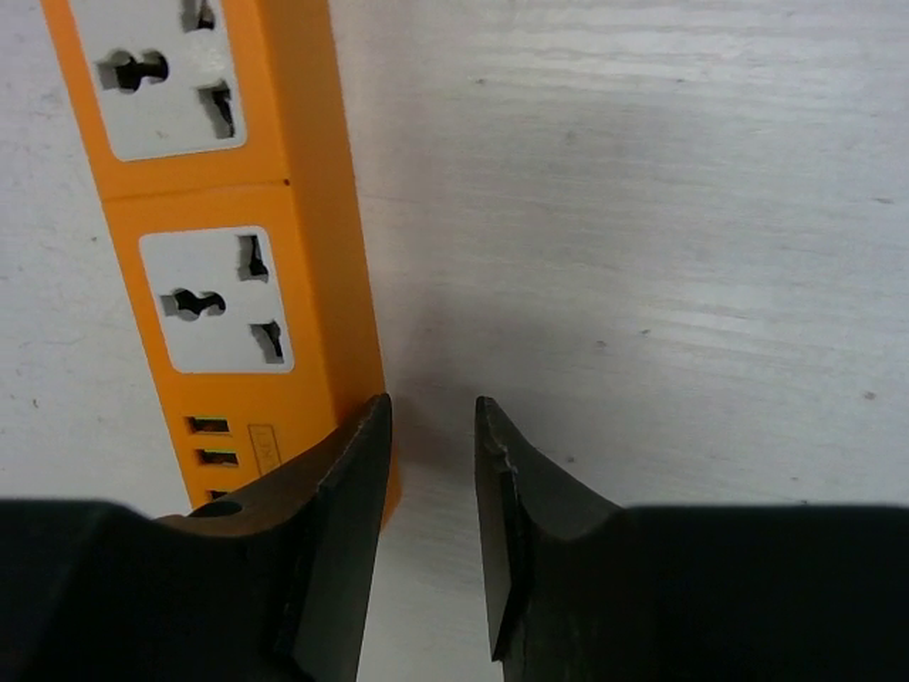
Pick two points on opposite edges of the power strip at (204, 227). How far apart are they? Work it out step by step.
Actual size ~ 5.7 cm
Endpoints: (117, 254), (354, 183)
Size in the image = sqrt((354 - 117)**2 + (254 - 183)**2) = 247 px
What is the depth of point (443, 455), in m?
0.163
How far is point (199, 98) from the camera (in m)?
0.109
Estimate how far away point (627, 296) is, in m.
0.135
